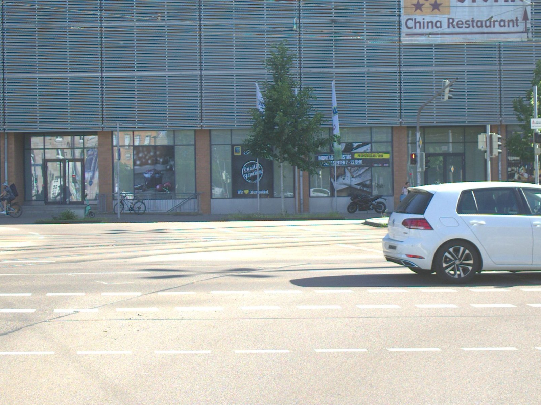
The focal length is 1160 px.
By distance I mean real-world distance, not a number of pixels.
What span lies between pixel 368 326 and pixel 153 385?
392 centimetres

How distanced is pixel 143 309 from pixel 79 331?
1.92 m

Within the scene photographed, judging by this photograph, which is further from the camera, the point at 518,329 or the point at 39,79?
the point at 39,79

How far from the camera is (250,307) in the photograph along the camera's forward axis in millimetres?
13447

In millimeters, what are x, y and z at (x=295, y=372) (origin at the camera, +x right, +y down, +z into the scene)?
(196, 1356, 9318)

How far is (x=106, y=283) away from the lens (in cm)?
1631

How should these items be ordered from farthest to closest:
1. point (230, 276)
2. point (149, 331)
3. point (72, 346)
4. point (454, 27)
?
point (454, 27), point (230, 276), point (149, 331), point (72, 346)

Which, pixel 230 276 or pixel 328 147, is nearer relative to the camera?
pixel 230 276

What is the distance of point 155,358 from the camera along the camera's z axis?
9.99m

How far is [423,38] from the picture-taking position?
62.1m

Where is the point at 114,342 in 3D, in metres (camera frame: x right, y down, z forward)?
(-1.47, 1.31, 10.86)

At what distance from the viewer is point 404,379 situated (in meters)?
9.12

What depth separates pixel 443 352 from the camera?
10.5 metres

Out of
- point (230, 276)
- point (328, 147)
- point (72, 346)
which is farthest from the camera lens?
point (328, 147)

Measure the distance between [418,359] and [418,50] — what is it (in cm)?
5351

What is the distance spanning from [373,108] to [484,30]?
23.5ft

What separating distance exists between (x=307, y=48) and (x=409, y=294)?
158 feet

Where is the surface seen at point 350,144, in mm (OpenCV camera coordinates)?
(4195, -3018, 60631)

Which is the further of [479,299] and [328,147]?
[328,147]

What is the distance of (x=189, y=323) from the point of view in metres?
12.1

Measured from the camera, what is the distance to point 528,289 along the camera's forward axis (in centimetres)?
1583

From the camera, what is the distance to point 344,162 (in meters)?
63.1

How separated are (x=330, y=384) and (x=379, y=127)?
54825 mm
